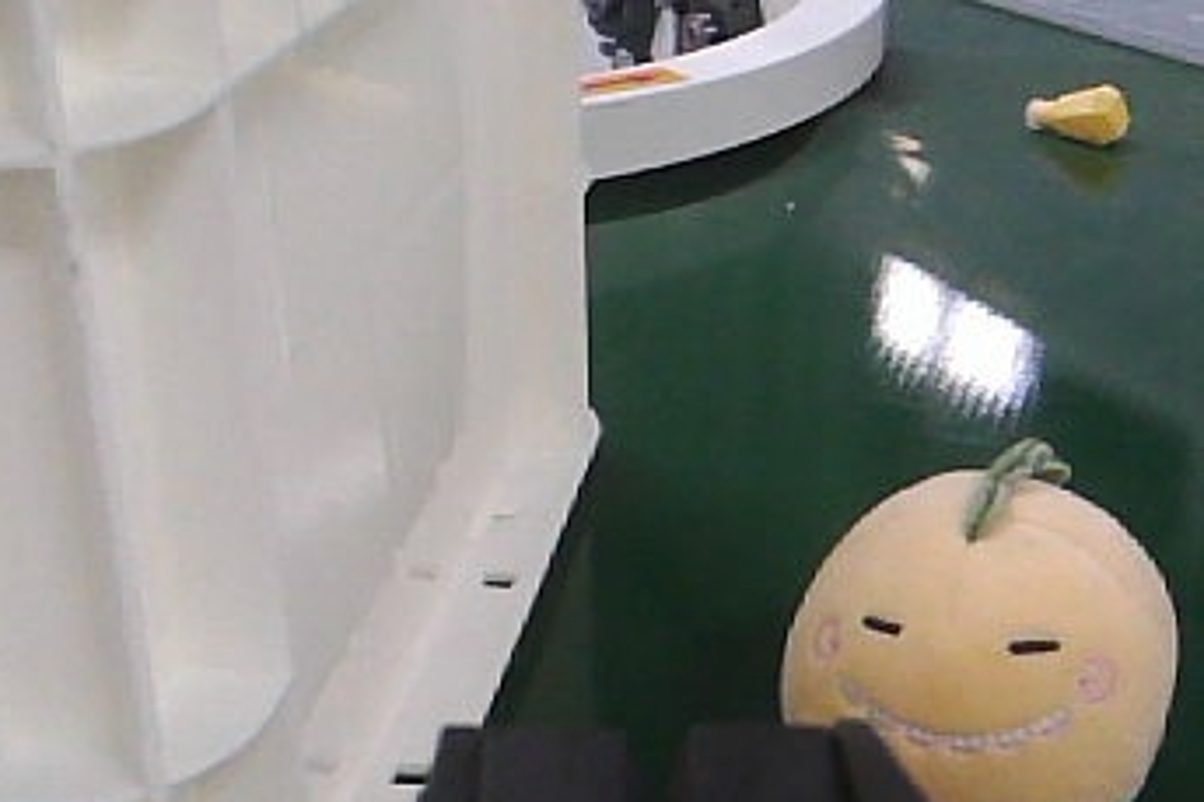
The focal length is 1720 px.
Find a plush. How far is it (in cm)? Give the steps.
Position in the image: (985, 621)
Edges: (848, 532), (1152, 752)
Apparent span = √((1152 - 848)² + (752 - 532)²) = 375 px
True span ≈ 7.5 cm
Distance = focal length × true span / apparent span = 1720 × 7.5 / 375 = 34.4 cm
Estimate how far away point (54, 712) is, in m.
0.235
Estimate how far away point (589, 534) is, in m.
0.472
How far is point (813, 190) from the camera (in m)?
0.724
